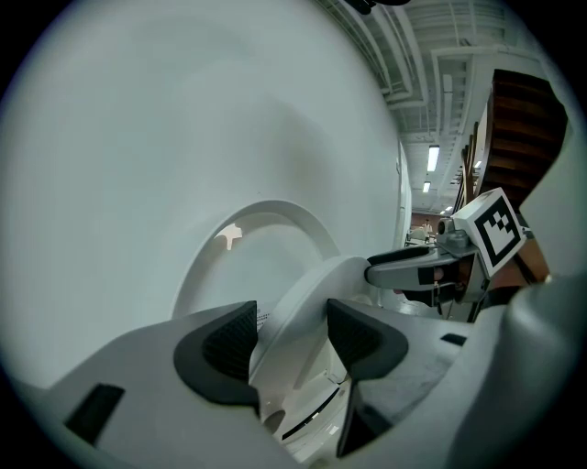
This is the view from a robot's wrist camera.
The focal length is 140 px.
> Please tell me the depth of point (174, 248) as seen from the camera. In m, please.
around 0.173 m
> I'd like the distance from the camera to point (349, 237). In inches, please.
around 22.8 in
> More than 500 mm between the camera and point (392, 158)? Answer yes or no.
yes
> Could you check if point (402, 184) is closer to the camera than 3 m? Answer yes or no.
yes
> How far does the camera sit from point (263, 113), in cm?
around 24.0 cm
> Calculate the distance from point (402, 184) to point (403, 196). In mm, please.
around 252 mm
